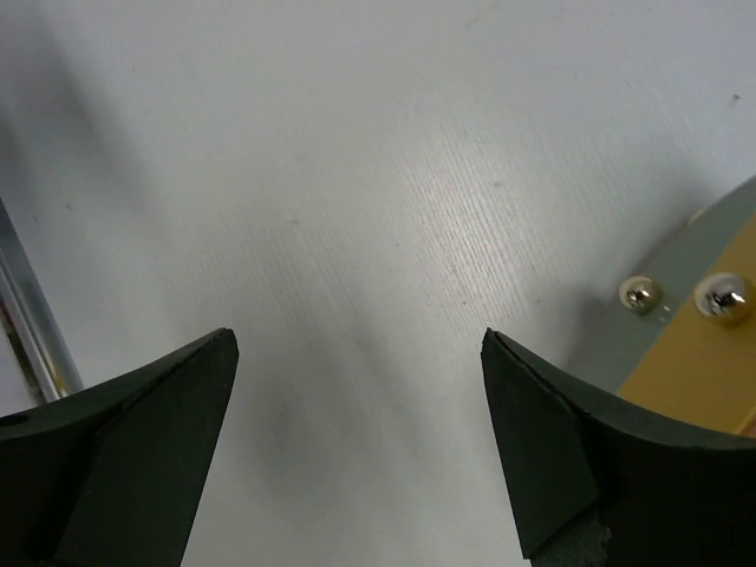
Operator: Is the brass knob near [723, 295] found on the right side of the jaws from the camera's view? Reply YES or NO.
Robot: YES
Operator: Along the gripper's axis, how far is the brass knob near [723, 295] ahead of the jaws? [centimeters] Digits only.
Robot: 3.8
